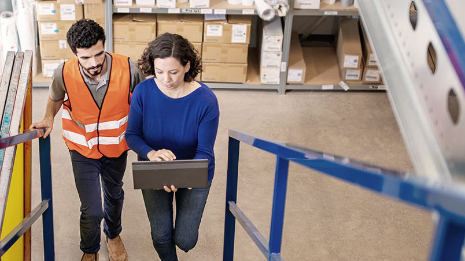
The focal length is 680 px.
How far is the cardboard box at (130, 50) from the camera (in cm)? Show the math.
Opposite edges: (113, 45), (147, 46)
Actual size ≈ 32.7 cm
Size in pixels = √((147 - 113)² + (46 - 45)²) = 34 px
Depth = focal length · actual size / size in pixels = 680 · 32.7 / 34 = 654.0 cm
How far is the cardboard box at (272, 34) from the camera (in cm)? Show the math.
Opposite edges: (274, 17), (272, 51)
Actual size ≈ 32.0 cm
Size in pixels = √((274 - 272)² + (51 - 17)²) = 34 px
Depth = focal length · actual size / size in pixels = 680 · 32.0 / 34 = 640.0 cm
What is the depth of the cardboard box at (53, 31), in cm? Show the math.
Opposite edges: (37, 23), (73, 23)
Actual size ≈ 33.8 cm
Size in pixels = 73 - 37 = 36 px
Depth = focal length · actual size / size in pixels = 680 · 33.8 / 36 = 638.4 cm
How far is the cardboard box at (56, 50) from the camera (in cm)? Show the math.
Opposite edges: (39, 54), (72, 52)
Actual size ≈ 31.1 cm
Size in pixels = √((72 - 39)² + (54 - 52)²) = 33 px
Depth = focal length · actual size / size in pixels = 680 · 31.1 / 33 = 640.8 cm
